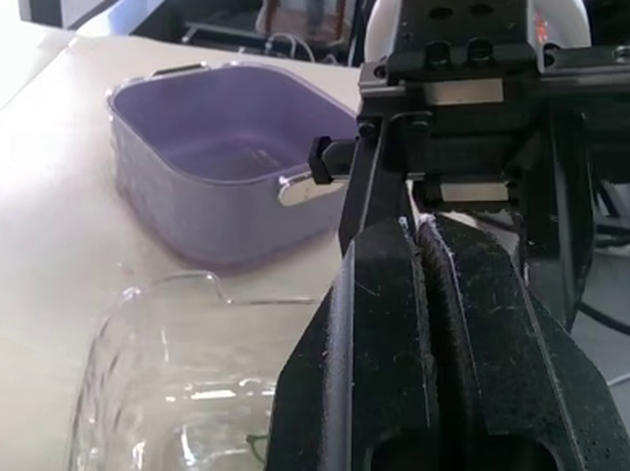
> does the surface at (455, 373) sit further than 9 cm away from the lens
nope
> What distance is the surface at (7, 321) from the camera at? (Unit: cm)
35.8
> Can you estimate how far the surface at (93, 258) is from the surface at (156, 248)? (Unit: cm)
3.8
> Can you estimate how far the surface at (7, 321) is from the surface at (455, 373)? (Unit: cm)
34.8
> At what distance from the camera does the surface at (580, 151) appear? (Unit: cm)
14.7
